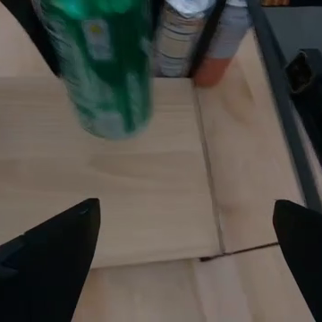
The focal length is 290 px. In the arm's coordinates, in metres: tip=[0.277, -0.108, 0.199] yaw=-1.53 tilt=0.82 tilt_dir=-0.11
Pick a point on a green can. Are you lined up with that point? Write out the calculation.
Green can: pixel (99, 66)
Going straight down, the gripper lands at: (144, 272)
Gap right in the picture: about -0.046 m
Gap up in the picture: about 0.108 m
Picture right, in the arm's axes = (cos(yaw), sin(yaw)) = (cos(-1.53), sin(-1.53)) = (0.041, -0.999)
Picture up, in the arm's axes = (-sin(yaw), cos(yaw)) = (0.999, 0.041)
Move = gap right * picture right + gap up * picture up = -0.046 * (0.041, -0.999) + 0.108 * (0.999, 0.041) = (0.106, 0.050) m
Target = tip + move = (0.277, -0.108) + (0.106, 0.050) = (0.383, -0.058) m
Length of the move = sqrt(0.106^2 + 0.050^2) = 0.117 m
Lined up (within 0.02 m)? 0.117 >= 0.02, so no
